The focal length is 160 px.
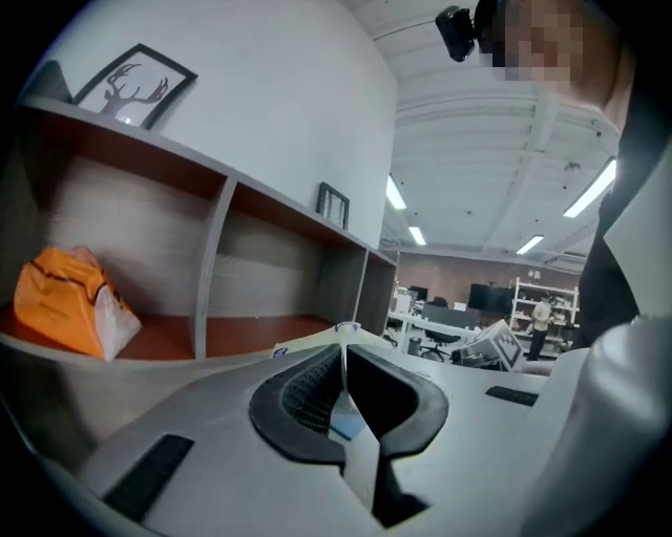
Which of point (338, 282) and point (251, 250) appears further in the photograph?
point (338, 282)

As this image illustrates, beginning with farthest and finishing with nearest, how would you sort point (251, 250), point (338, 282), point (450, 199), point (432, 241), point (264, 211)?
point (432, 241)
point (450, 199)
point (338, 282)
point (251, 250)
point (264, 211)

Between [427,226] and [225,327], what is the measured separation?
444.6 centimetres

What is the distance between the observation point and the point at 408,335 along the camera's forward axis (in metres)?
2.784

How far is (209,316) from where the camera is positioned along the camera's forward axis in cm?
23.4

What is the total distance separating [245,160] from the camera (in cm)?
24.5

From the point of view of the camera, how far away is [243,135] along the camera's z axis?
0.744ft

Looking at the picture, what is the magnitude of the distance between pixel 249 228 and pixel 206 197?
97 mm

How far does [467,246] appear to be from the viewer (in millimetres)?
4039

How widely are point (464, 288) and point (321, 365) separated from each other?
554.3 cm

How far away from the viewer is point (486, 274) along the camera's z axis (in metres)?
3.805

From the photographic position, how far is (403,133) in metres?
1.425

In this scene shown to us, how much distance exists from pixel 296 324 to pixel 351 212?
0.402m

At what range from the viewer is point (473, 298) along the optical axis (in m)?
3.760

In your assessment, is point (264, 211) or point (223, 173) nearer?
point (223, 173)

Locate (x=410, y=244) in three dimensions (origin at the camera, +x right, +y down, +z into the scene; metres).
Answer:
(2.308, -0.757, 4.940)

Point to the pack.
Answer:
(305,344)

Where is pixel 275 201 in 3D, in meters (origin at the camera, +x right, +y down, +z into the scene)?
(-0.083, -0.086, 0.190)
